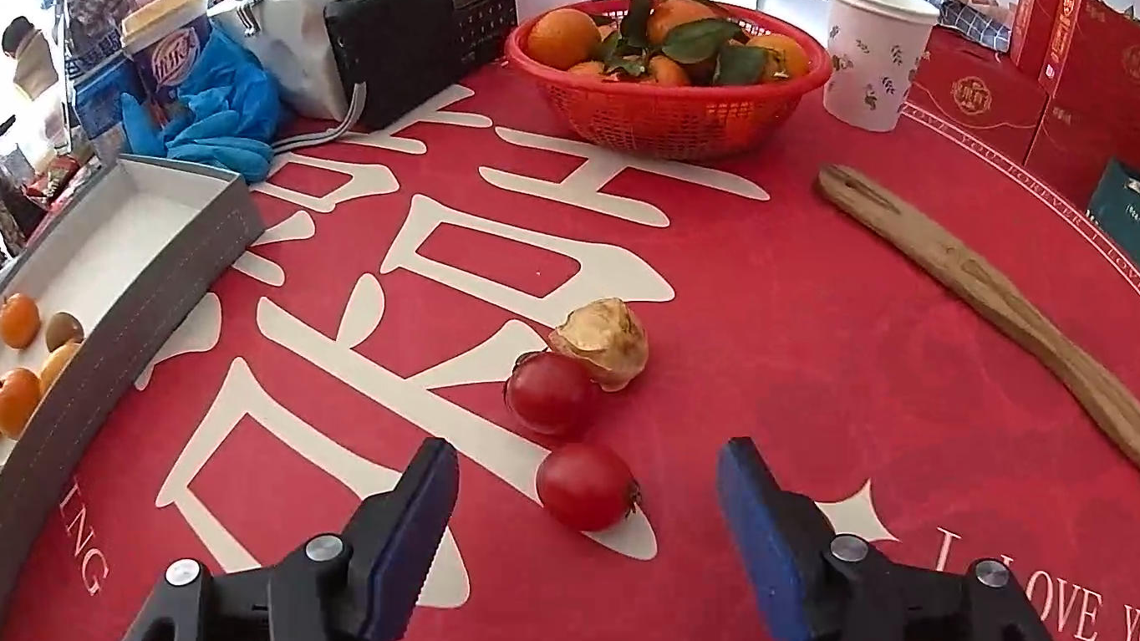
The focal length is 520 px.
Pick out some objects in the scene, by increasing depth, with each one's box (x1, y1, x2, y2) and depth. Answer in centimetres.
- red cherry tomato: [536, 443, 641, 532]; 11.8 cm
- red cherry tomato: [504, 352, 600, 435]; 13.8 cm
- brown dried fruit: [548, 298, 649, 392]; 14.4 cm
- orange fruit: [750, 33, 811, 83]; 20.7 cm
- orange fruit: [524, 8, 602, 70]; 23.6 cm
- red gift box: [908, 28, 1046, 164]; 87.8 cm

